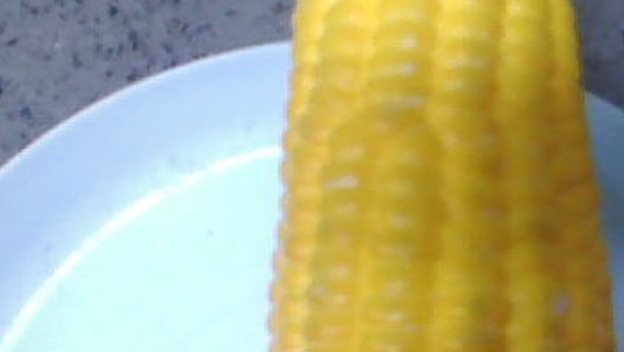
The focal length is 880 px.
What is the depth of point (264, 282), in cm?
17.2
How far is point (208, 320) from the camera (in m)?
0.172
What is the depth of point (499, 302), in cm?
10.0
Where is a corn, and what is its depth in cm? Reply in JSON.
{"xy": [443, 322], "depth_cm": 9.8}
